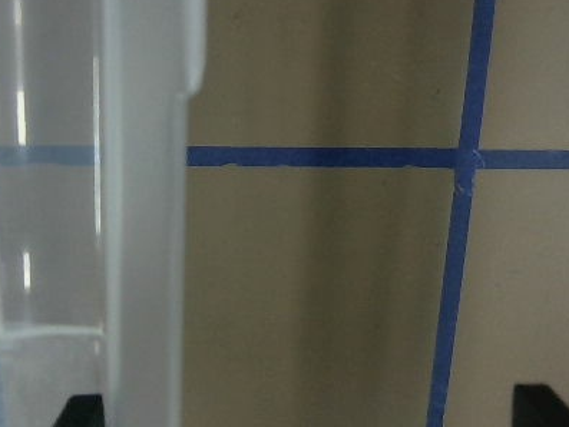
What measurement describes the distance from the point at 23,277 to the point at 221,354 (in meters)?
0.11

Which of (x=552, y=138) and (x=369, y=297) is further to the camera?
(x=369, y=297)

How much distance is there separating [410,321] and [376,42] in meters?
0.15

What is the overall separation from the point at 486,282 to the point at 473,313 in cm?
1.8

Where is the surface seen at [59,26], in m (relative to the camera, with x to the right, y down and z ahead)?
(-0.101, -0.084, 0.290)

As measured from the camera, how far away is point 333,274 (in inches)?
13.63

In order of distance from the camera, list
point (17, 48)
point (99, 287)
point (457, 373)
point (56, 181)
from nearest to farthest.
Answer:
point (17, 48) → point (56, 181) → point (99, 287) → point (457, 373)

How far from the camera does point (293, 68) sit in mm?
306

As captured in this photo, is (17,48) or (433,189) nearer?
(17,48)

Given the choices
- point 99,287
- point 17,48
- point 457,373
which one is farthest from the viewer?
point 457,373

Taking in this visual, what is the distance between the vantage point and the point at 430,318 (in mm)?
361

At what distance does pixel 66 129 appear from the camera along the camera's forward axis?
1.006 ft

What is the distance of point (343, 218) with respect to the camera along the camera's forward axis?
1.101 feet

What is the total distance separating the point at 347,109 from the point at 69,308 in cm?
17.2

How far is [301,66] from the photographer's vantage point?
1.006 ft

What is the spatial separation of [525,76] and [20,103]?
0.778 feet

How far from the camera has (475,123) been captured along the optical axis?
12.77 inches

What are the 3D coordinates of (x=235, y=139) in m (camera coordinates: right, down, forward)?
(-0.023, -0.035, 0.316)

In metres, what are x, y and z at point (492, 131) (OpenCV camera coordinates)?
(0.101, -0.040, 0.326)

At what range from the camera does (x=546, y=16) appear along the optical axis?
0.31 metres

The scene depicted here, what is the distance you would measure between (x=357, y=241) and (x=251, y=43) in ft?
0.37

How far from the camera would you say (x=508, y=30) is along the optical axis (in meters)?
0.31
